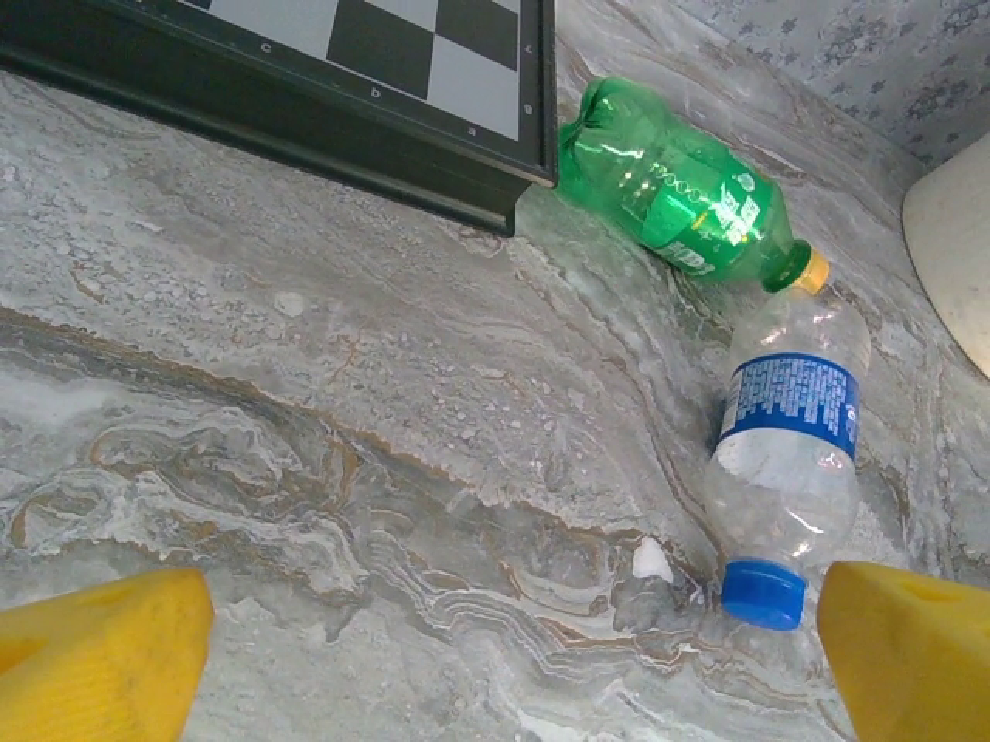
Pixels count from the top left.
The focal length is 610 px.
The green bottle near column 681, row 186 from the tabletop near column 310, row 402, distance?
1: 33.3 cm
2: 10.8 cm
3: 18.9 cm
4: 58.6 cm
3

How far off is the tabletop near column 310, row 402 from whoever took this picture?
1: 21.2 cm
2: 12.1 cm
1

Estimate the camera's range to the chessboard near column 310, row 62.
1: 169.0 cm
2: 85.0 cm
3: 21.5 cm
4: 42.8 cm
3

